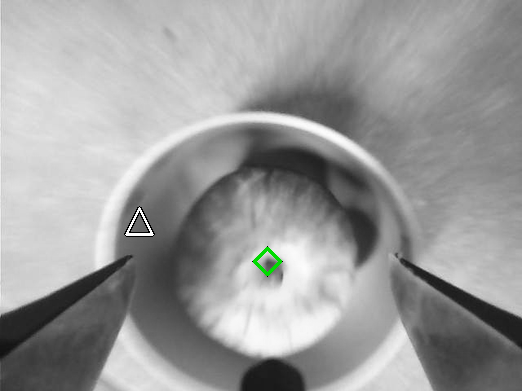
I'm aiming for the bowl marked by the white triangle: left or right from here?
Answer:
Left.
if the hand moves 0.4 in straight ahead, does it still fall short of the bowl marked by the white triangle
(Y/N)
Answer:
Y.
